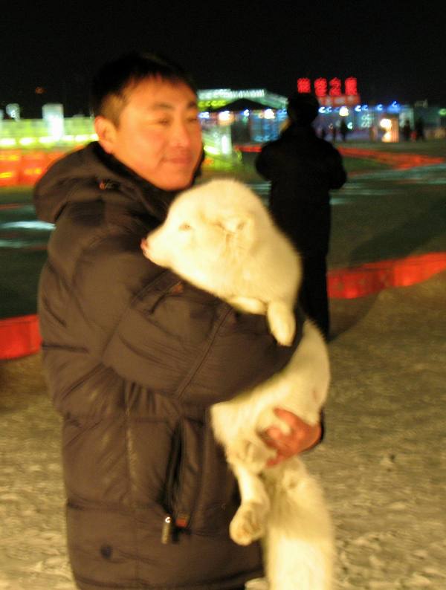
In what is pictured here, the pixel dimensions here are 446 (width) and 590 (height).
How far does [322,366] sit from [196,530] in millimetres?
466

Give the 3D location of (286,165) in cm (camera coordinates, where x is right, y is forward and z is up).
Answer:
(52, 714, 107)

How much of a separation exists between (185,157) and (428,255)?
29.1 feet

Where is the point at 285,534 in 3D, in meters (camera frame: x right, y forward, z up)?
(0.14, 1.91, -0.53)

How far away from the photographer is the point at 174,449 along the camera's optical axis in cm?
178

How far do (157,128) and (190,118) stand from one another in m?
0.10

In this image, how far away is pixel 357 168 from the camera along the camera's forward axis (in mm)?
32281

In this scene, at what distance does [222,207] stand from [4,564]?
242 cm

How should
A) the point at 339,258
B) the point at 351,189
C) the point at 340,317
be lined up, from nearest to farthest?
the point at 340,317 < the point at 339,258 < the point at 351,189

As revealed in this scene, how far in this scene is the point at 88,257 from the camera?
1.74m

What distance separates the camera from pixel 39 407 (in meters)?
6.20

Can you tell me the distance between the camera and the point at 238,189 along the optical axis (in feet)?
6.73

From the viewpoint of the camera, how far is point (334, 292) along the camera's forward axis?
9430 millimetres

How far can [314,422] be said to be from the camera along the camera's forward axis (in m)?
1.95

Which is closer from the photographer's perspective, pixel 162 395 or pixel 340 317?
pixel 162 395

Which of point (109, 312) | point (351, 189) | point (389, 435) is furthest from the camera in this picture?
point (351, 189)

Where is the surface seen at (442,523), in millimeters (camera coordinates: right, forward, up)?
(1013, 4004, -1054)

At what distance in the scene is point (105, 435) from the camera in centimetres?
179

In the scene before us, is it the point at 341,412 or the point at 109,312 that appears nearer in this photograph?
the point at 109,312

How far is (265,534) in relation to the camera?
1.92m

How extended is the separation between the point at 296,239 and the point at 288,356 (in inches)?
213

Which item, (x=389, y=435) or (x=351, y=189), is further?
(x=351, y=189)

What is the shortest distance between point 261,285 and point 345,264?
9629mm
